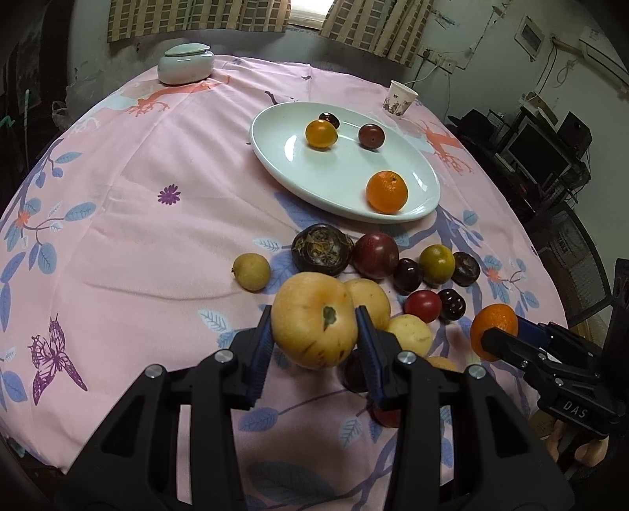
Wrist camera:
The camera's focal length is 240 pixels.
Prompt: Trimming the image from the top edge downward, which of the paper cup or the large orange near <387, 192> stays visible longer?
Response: The large orange.

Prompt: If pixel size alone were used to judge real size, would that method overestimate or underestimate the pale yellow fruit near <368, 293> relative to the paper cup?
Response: Overestimate.

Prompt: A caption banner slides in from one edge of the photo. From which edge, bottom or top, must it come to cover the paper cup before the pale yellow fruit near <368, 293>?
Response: Top.

